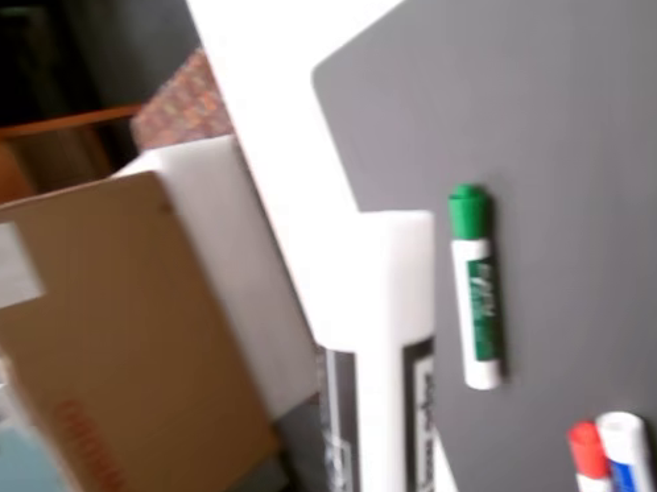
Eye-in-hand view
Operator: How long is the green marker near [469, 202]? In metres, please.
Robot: 0.120
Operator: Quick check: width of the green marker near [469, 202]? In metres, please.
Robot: 0.021
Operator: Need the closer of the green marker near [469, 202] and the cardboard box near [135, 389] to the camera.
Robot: green marker
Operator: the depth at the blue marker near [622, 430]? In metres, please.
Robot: 0.224
